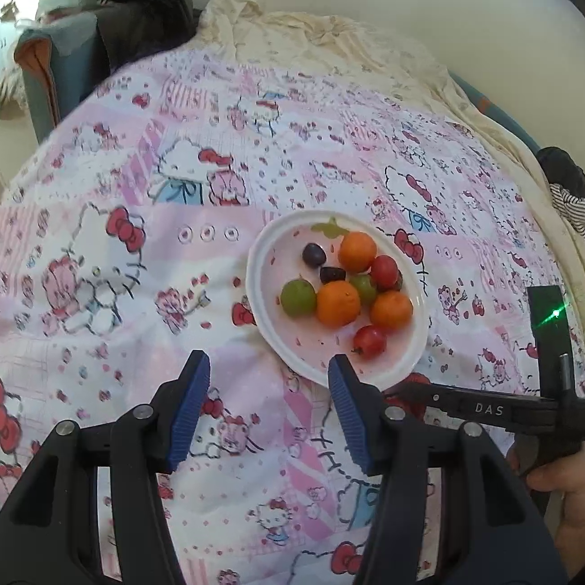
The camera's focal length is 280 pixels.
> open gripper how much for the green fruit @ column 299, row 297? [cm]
About 3 cm.
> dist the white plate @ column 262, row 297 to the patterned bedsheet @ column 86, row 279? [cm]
Just about 16 cm.
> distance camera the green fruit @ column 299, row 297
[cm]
That's 24 cm.
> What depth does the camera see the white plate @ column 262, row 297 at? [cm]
It's about 24 cm away.
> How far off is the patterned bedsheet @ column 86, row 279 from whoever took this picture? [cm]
It's roughly 21 cm from the lens.
